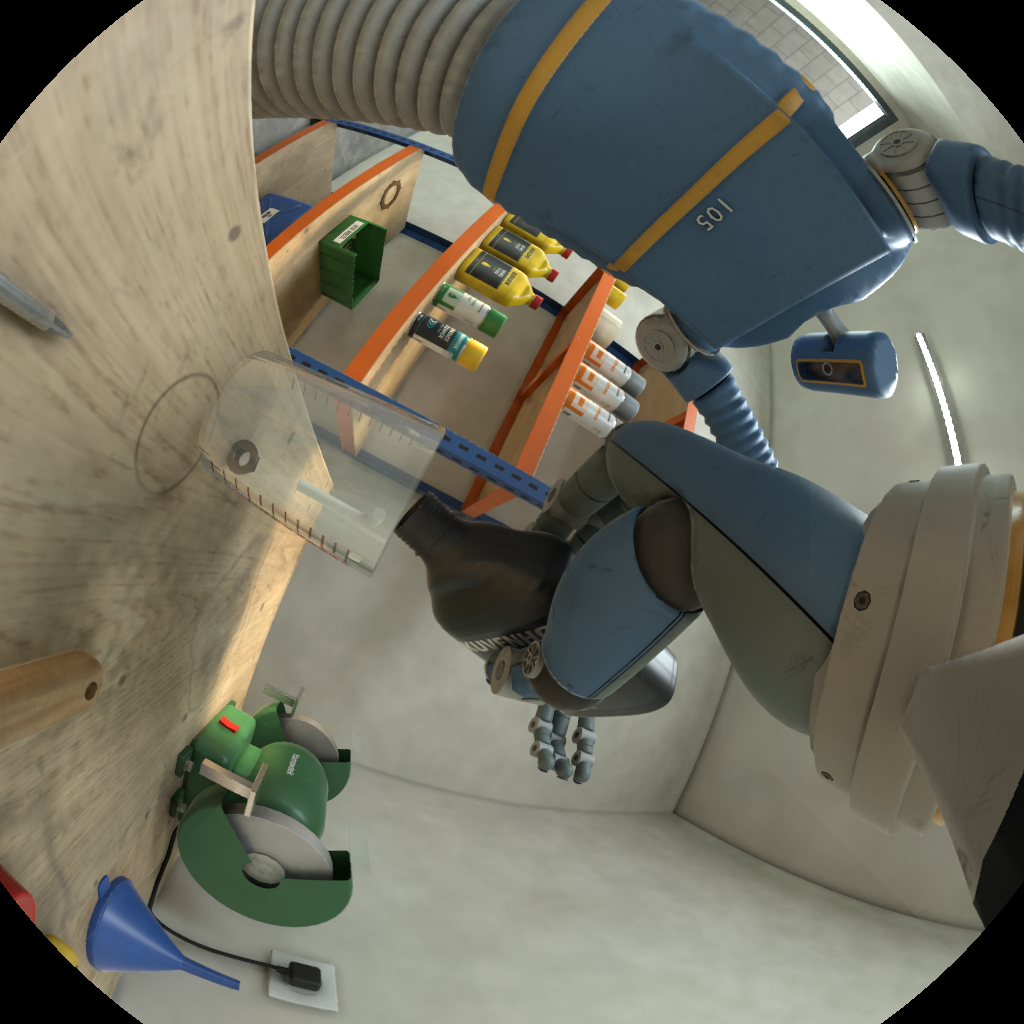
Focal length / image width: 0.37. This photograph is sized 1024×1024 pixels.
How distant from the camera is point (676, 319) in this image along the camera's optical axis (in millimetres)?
567

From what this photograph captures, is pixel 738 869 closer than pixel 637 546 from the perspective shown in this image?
No

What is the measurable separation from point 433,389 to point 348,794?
1150mm

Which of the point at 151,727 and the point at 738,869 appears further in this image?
the point at 738,869

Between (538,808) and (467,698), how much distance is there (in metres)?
0.51

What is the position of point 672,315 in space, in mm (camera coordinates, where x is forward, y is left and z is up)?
(576, -287, 351)

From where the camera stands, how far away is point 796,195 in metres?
0.24

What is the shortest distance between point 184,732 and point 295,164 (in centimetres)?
148.8

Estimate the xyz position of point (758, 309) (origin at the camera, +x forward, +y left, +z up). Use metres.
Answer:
(0.415, -0.357, 0.293)

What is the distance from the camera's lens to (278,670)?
82.5 cm

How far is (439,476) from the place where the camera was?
3.529 feet

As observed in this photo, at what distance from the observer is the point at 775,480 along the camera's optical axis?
0.09 metres

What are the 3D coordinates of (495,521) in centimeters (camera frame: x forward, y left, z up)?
(111.3, 4.8, -2.8)

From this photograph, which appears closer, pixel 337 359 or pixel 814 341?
pixel 814 341

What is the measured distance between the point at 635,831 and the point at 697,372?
4.720ft

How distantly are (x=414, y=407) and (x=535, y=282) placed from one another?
2.490 ft

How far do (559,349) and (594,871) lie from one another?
151.5cm

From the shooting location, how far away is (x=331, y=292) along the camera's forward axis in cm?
89.8

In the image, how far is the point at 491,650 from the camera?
24.6cm

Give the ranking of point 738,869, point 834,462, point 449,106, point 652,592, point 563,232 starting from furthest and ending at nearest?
point 834,462
point 738,869
point 563,232
point 449,106
point 652,592

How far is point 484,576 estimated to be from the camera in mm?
206

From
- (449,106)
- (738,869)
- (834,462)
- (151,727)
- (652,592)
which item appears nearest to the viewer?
(652,592)

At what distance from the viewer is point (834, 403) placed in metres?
1.40
